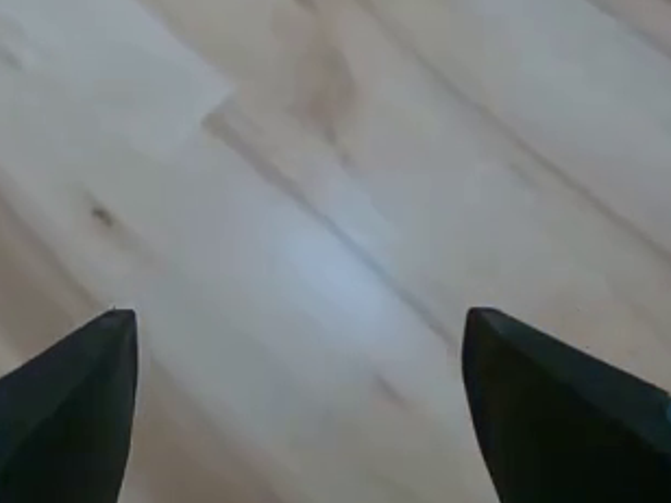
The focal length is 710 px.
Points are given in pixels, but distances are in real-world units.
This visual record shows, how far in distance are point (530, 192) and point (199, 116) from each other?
0.125 meters

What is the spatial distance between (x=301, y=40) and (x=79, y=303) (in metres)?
0.133

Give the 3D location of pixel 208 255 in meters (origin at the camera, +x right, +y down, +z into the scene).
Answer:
(-0.047, 0.002, 0.255)

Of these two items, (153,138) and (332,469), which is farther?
(153,138)

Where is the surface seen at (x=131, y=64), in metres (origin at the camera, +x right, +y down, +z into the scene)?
(-0.083, -0.076, 0.275)

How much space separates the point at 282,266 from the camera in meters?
0.254

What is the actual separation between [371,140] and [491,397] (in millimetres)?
177

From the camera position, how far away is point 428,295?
0.251m

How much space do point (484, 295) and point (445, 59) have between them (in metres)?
0.091

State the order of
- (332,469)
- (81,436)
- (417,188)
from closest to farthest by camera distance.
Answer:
1. (81,436)
2. (332,469)
3. (417,188)

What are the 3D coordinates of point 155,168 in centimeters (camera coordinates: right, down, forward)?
(-6.9, -3.2, 26.4)

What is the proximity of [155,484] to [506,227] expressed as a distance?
14.9cm

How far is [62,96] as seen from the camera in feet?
0.893

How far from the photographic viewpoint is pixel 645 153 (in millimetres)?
264

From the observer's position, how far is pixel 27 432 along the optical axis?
6.4 cm

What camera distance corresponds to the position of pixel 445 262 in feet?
0.834

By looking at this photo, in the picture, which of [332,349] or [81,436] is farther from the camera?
[332,349]

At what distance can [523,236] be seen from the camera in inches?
10.10

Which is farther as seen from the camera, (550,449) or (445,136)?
(445,136)

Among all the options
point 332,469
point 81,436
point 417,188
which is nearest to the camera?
point 81,436

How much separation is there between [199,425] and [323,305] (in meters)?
0.059

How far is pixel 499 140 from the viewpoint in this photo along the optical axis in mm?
266

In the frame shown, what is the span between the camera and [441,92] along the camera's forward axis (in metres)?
0.271
